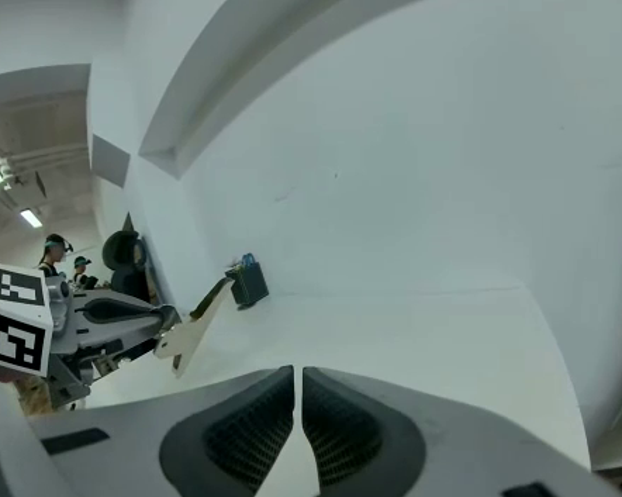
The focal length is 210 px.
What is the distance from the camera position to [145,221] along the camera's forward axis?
2.669 ft

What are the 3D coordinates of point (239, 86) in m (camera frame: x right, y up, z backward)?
(-0.213, 0.511, -0.559)

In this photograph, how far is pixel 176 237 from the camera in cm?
88.3

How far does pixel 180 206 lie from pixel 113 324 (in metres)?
0.899

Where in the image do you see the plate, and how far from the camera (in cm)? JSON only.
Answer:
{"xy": [193, 320], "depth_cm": 23.0}

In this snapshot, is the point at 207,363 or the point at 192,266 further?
the point at 192,266

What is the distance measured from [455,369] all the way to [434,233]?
260 millimetres

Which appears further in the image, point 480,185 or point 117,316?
point 480,185

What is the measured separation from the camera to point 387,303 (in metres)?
0.448

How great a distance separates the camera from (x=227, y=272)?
2.262 ft

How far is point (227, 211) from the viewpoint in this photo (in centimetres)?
75.2

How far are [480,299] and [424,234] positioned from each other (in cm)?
16.6

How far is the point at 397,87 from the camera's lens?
0.355 m

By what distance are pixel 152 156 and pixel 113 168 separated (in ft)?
1.014

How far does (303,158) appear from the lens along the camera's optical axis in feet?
1.694

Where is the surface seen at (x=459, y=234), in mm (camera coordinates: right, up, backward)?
(285, 30, -369)

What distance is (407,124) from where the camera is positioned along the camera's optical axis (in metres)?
0.368

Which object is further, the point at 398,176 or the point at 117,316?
the point at 398,176
